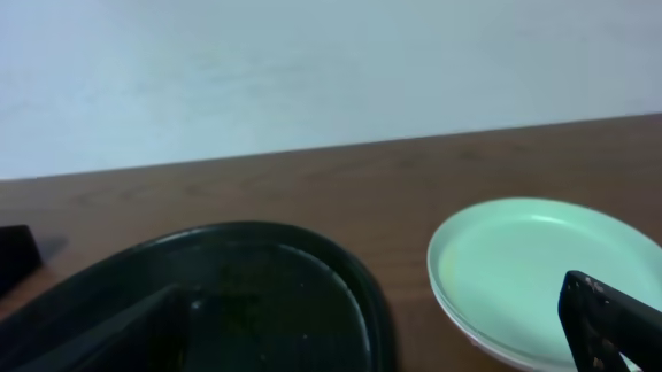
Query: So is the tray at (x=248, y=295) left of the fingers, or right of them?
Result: For the tray at (x=248, y=295), it's left.
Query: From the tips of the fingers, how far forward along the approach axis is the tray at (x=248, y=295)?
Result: The tray at (x=248, y=295) is 19.7cm ahead.
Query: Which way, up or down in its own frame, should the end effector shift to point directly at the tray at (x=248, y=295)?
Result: Go down.
